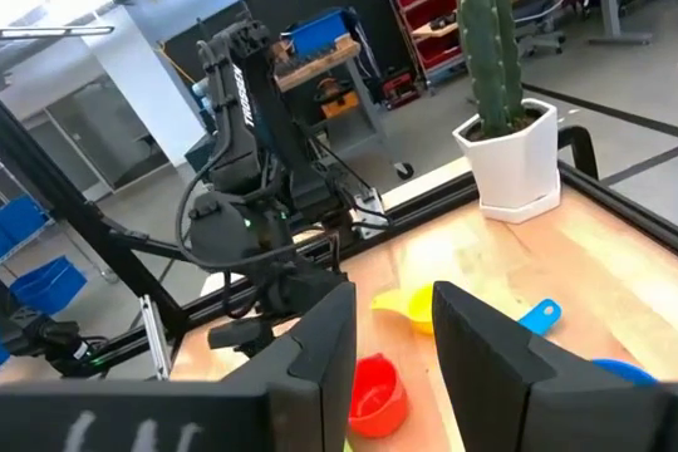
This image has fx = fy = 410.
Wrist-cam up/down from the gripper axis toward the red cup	down
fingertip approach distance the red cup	244 millimetres
